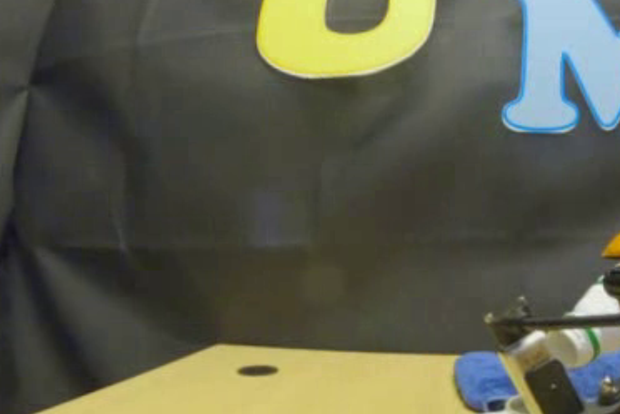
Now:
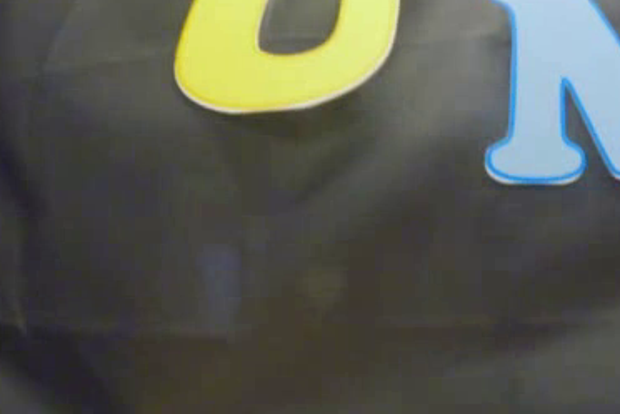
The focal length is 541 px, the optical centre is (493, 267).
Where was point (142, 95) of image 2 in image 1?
[228, 62]
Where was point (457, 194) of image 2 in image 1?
[480, 139]
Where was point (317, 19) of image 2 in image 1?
[371, 4]
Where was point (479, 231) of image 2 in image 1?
[496, 167]
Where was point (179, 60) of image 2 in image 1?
[260, 36]
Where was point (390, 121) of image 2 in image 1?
[428, 82]
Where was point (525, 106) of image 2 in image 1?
[533, 73]
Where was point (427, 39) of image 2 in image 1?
[458, 19]
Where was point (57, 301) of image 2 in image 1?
[157, 227]
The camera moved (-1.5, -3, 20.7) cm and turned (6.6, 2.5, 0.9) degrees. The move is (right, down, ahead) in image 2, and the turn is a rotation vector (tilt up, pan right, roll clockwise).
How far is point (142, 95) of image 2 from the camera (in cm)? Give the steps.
In image 1: (228, 62)
Lens distortion: too large to triangulate
Estimated depth ≈ 55.9 cm
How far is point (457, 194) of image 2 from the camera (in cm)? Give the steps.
In image 1: (480, 139)
Lens distortion: too large to triangulate
Estimated depth ≈ 61.8 cm
